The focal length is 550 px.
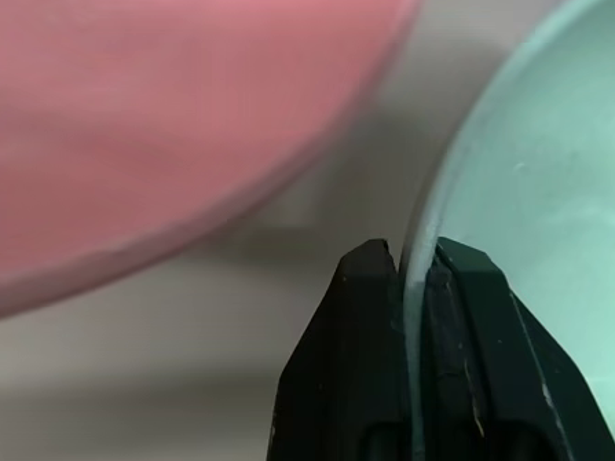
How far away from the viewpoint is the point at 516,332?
0.067 metres

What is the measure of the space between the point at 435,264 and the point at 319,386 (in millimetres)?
25

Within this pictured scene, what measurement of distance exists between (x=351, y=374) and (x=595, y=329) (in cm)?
8.9

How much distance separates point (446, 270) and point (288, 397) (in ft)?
0.091

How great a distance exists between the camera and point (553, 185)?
115 mm

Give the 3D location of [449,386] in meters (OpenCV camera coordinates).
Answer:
(0.017, 0.019, 0.065)

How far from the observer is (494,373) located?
62 mm

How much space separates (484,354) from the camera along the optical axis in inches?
2.53

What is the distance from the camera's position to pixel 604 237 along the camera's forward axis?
12.2cm

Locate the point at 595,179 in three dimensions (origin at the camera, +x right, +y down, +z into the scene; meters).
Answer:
(0.066, -0.012, 0.118)

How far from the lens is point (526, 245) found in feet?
0.383

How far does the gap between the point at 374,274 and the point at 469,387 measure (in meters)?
0.020

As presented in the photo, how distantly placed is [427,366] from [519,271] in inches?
2.22

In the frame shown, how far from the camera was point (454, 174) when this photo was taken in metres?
0.080

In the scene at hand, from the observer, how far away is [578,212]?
0.120 meters

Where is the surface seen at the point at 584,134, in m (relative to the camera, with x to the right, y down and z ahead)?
(0.060, -0.021, 0.112)

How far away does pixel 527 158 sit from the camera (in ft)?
0.357

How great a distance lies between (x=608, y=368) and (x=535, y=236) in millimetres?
42
